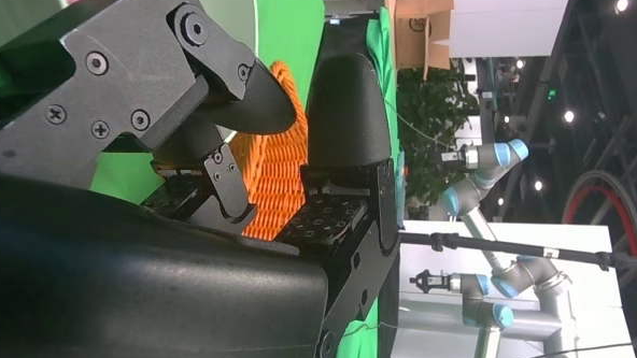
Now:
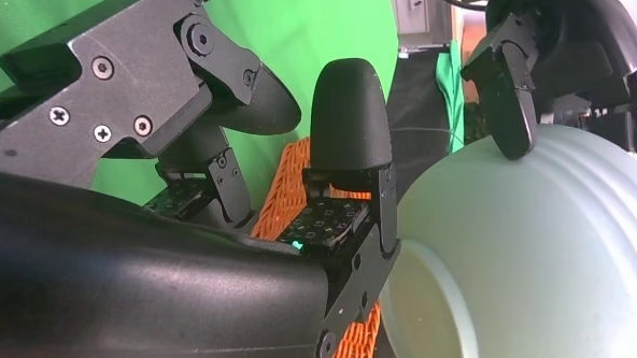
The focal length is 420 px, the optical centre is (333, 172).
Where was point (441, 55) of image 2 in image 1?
[371, 21]
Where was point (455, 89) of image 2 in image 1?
[385, 55]
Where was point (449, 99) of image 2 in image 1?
[378, 65]
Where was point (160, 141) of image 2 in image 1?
on the gripper
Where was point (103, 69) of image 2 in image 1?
moved
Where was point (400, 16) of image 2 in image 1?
out of view
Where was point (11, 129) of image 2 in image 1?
on the gripper
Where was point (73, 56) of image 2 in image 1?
on the gripper
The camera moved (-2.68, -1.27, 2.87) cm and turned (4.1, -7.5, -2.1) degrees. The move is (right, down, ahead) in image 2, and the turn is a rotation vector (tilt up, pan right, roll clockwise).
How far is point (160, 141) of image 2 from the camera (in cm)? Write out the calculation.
Match in image 1: it moves with the camera, so can't triangulate
Depth: about 10.1 cm
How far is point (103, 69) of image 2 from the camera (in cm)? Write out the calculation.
Match in image 1: it moved, so can't triangulate
Depth: about 8.7 cm
